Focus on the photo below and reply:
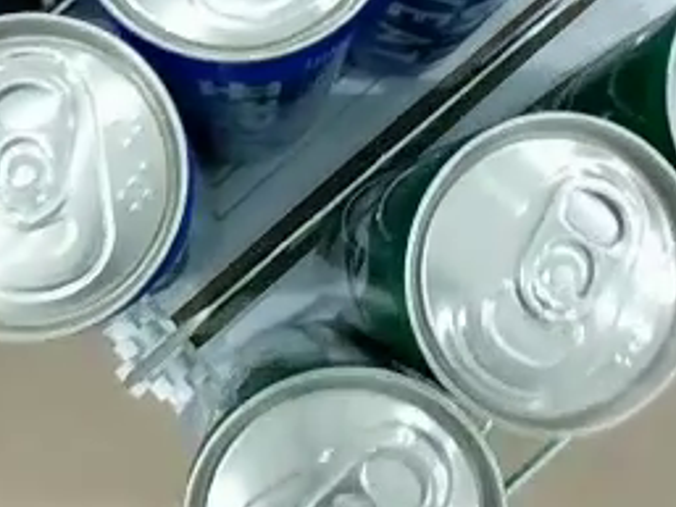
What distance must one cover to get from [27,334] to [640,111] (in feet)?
0.37

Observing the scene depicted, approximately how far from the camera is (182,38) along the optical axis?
14.2 cm

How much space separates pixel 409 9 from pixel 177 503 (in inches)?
6.54

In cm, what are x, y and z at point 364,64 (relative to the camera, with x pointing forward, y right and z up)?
(26.3, 0.8, 5.3)

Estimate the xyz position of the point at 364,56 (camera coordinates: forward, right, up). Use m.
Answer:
(0.254, 0.008, 0.054)

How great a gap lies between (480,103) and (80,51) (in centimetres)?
16.9

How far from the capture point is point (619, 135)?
0.15m

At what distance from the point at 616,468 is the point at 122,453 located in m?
0.16

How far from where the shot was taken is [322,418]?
144 millimetres

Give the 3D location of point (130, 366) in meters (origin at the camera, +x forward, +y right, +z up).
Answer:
(0.279, -0.062, -0.034)

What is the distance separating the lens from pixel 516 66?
28.9cm

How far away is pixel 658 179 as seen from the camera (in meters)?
0.15

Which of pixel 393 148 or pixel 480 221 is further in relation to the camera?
pixel 393 148

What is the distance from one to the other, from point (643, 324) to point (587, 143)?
0.102ft

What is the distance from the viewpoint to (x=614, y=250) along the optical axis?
150 millimetres

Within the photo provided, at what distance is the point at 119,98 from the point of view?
0.14 meters

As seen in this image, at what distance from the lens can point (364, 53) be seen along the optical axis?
0.25 meters

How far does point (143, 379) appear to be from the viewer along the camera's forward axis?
27.9 centimetres

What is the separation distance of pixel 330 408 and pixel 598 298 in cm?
4.7
